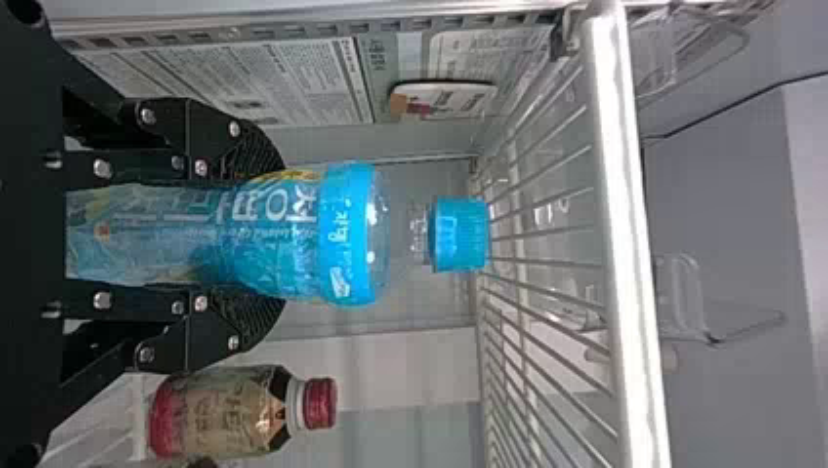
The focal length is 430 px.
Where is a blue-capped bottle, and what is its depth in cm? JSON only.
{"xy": [286, 234], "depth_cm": 14.2}
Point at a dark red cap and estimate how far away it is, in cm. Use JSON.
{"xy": [321, 387], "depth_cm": 32.7}
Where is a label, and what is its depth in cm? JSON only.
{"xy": [286, 82], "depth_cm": 24.8}
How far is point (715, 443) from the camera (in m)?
0.39
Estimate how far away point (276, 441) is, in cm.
30.9
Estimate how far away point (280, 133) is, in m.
0.35
